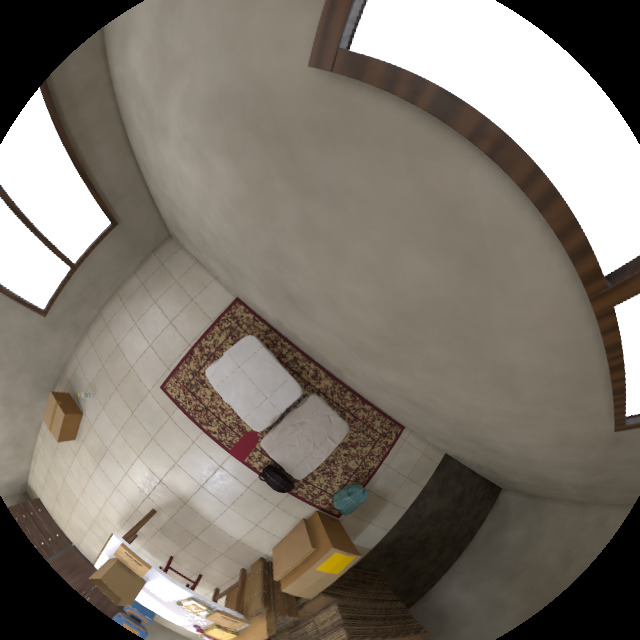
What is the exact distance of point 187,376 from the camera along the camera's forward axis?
5.203ft

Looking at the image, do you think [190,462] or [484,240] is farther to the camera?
[190,462]

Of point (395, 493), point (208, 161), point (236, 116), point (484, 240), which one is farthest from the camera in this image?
point (395, 493)

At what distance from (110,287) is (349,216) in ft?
8.00

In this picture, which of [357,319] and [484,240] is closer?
[484,240]

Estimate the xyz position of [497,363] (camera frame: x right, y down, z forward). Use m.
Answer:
(0.546, 0.134, 0.513)

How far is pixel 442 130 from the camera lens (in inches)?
8.50

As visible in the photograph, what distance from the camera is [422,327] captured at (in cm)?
65.0

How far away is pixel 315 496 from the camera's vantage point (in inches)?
58.24

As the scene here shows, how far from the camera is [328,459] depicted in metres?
1.61

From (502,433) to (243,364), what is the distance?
5.907 ft

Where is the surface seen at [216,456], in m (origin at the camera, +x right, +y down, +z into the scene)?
(-0.858, 1.131, 1.438)

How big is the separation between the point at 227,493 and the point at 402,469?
5.337 ft

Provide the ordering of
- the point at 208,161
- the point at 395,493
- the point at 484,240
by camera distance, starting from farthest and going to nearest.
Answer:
the point at 395,493 → the point at 208,161 → the point at 484,240

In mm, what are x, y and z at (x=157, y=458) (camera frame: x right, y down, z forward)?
(-1432, 1220, 1286)

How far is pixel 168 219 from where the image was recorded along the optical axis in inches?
61.24

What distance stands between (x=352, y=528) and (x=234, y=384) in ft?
5.86

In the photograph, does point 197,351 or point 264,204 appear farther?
point 197,351

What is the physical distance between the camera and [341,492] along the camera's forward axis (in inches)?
58.12

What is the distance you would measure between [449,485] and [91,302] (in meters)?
4.30

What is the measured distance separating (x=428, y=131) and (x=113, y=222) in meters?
2.16

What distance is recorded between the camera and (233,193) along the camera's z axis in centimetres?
70.1

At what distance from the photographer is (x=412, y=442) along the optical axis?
179.4 centimetres
